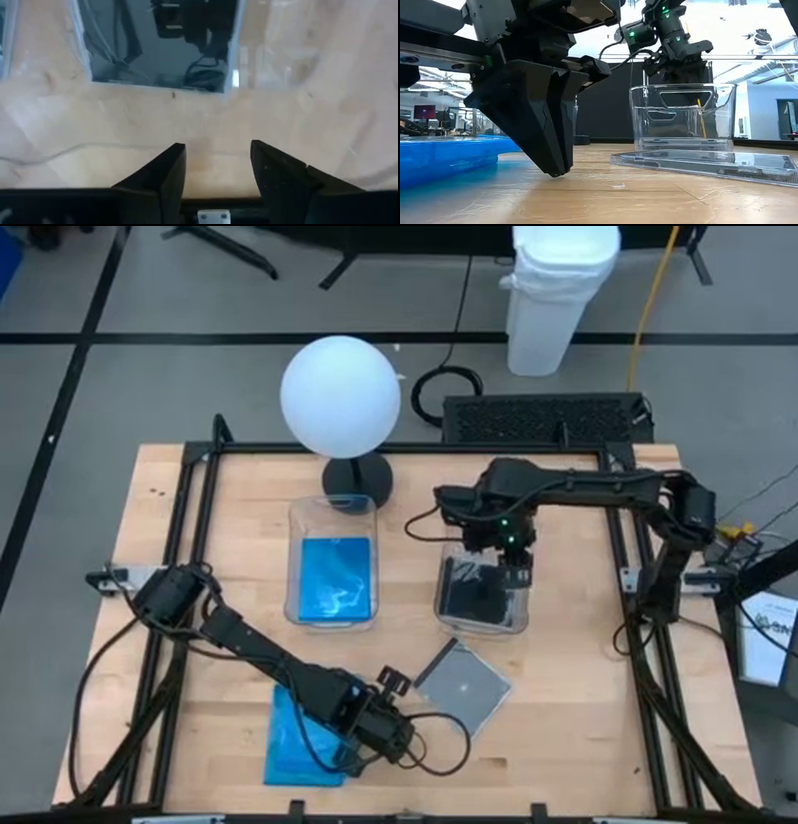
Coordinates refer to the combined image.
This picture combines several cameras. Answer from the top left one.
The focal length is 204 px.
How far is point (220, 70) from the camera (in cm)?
19.9
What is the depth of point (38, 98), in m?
0.23
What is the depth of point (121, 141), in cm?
26.6
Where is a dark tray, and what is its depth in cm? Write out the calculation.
Position in the image: (162, 44)
Endpoints: (86, 46), (229, 46)
Size in the image = 229 - 86 = 143 px
True size ≈ 13.3 cm
Depth = focal length × true size / size in the image = 204 × 13.3 / 143 = 19.0 cm
